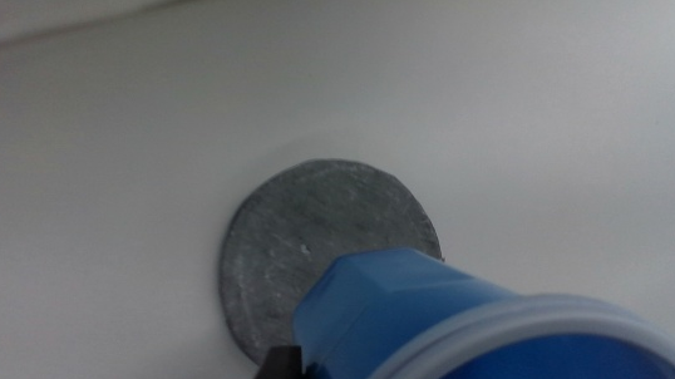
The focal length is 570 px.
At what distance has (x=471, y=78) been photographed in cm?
25.1

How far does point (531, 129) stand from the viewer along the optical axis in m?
0.254

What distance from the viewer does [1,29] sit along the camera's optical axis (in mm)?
206

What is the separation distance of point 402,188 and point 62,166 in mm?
129

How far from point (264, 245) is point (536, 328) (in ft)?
0.326

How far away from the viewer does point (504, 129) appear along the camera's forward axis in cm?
25.2

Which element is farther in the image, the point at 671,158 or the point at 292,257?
the point at 671,158

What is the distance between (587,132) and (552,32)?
48mm

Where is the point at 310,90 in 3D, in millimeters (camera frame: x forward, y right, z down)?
(236, -11, -41)

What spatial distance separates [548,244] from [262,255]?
0.413 ft

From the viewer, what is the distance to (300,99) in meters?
0.234

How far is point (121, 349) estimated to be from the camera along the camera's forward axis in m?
0.204

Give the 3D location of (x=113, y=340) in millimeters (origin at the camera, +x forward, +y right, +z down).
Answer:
(204, -80, 54)

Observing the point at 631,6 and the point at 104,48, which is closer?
the point at 104,48

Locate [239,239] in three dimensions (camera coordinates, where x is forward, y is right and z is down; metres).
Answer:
(0.212, -0.037, 0.019)

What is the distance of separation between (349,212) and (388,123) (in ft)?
0.154

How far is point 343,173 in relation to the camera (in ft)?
0.732

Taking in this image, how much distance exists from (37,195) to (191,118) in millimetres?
61

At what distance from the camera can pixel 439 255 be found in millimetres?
233

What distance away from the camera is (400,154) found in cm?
24.2
